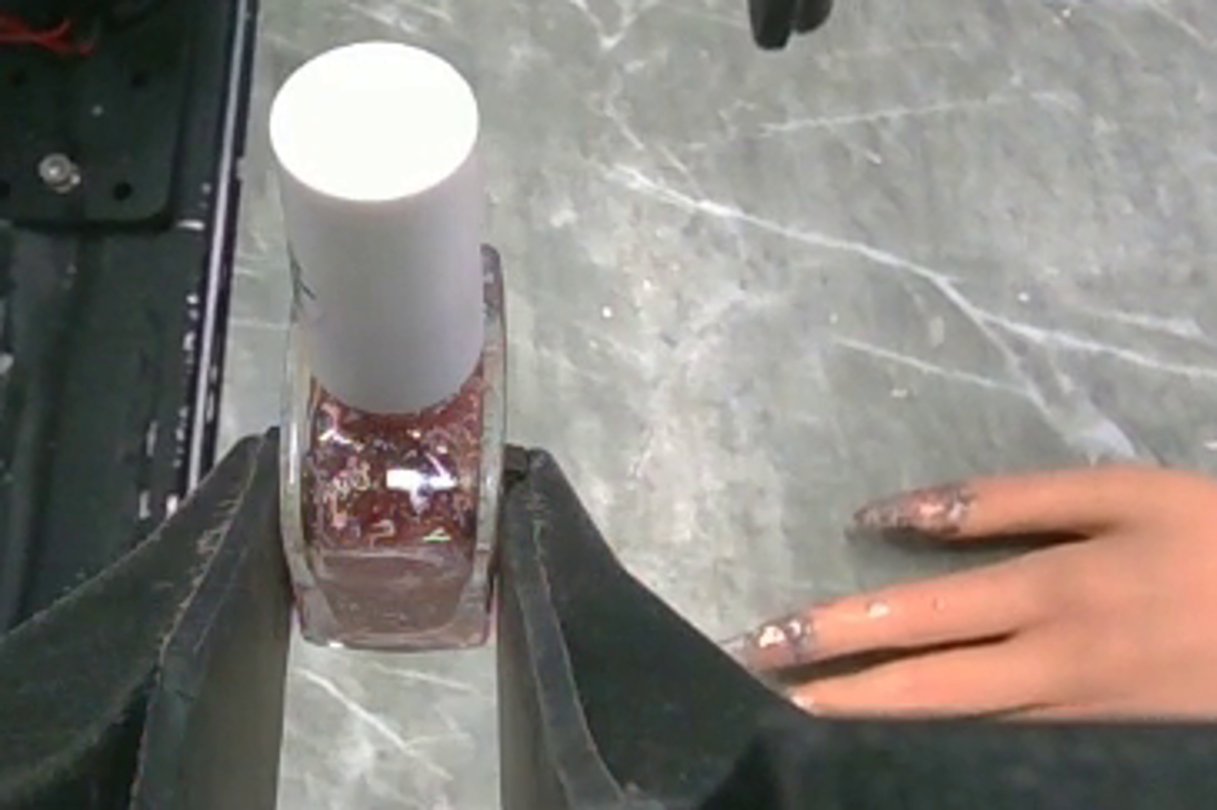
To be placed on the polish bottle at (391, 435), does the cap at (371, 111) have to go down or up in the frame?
down
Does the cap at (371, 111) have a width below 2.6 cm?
yep
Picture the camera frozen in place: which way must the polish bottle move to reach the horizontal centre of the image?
right
